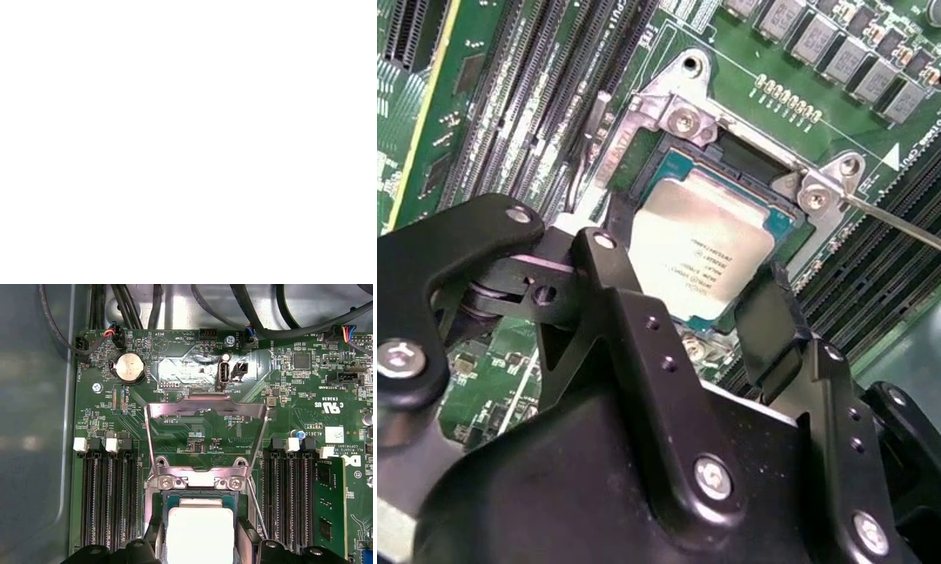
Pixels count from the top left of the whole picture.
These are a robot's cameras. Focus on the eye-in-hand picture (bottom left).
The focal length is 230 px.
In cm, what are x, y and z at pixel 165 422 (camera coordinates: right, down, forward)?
(-1.5, -0.3, 16.3)

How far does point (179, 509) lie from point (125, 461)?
0.161ft

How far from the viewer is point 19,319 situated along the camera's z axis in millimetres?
113

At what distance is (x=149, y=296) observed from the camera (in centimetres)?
18.7

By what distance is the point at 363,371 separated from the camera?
163 millimetres

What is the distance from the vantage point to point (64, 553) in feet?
0.516

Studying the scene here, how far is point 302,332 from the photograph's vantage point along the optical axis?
15.9 cm

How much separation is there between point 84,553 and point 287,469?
0.128 metres

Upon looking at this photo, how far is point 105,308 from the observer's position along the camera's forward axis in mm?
186

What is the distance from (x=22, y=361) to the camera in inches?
4.55

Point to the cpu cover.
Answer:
[207,405]

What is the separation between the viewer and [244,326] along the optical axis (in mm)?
146

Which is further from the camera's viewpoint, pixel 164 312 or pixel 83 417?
pixel 164 312

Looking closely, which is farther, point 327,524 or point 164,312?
point 164,312

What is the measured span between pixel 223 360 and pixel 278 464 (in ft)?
0.263

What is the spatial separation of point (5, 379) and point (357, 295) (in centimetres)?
24.6

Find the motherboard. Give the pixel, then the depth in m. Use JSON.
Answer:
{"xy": [192, 371], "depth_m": 0.165}

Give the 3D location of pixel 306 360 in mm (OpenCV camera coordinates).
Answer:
(87, -48, 165)
